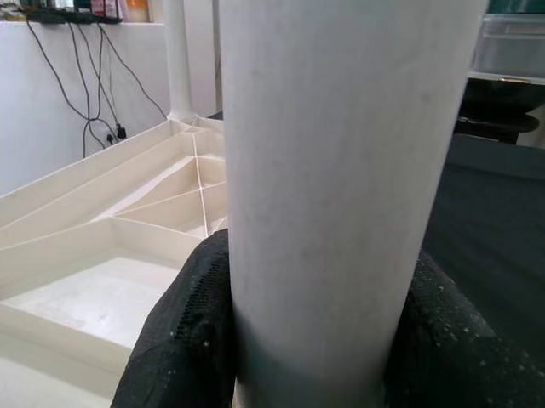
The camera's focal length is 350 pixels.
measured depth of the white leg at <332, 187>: 0.051 meters
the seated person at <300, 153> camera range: not visible
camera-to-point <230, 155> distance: 0.059 meters
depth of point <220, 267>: 0.069 meters
